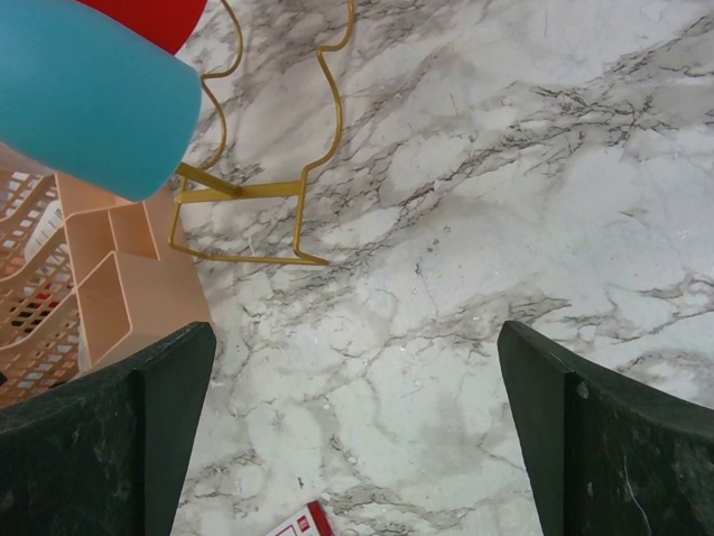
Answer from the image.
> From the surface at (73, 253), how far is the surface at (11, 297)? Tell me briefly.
Estimated: 127 millimetres.
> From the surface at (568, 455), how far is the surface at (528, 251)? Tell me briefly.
Estimated: 242 millimetres.
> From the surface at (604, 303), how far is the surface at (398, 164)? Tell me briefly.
Estimated: 188 millimetres.
